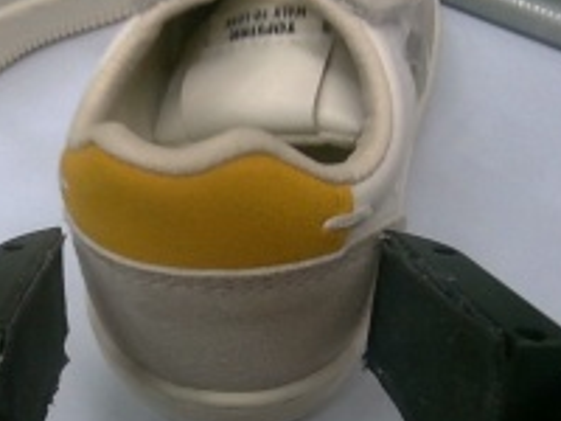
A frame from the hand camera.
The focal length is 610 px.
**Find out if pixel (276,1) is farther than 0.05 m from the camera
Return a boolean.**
true

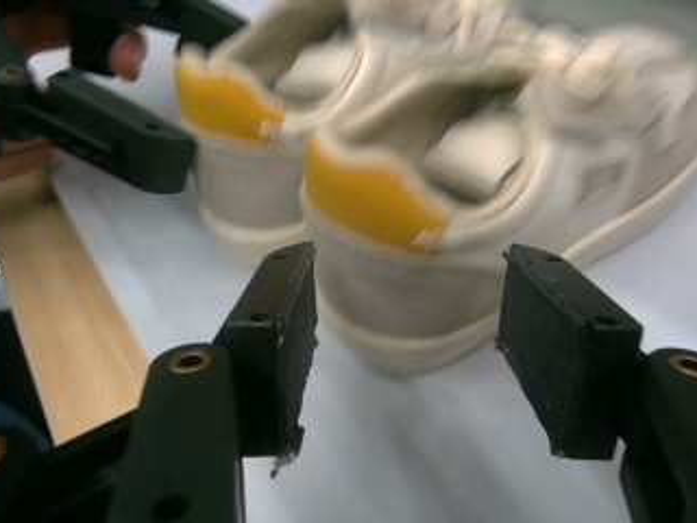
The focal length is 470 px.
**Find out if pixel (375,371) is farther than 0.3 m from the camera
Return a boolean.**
false

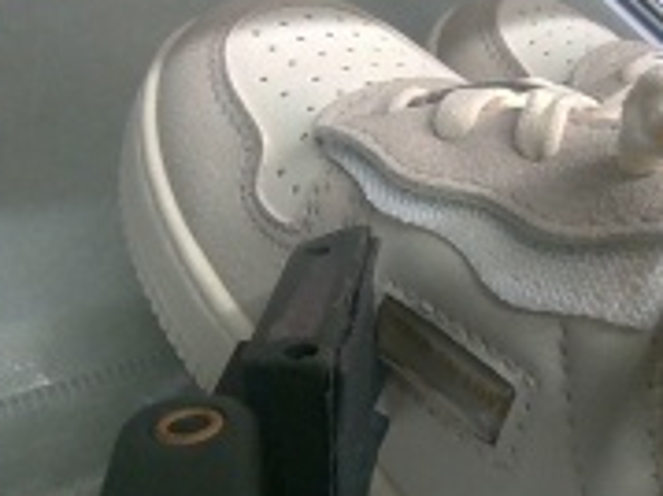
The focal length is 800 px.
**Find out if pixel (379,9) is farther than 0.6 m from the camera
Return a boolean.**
false

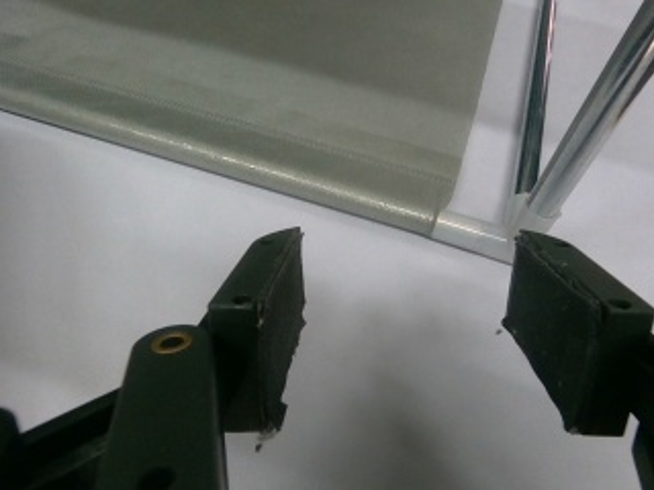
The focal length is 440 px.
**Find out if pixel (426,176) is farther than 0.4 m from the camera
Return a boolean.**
false

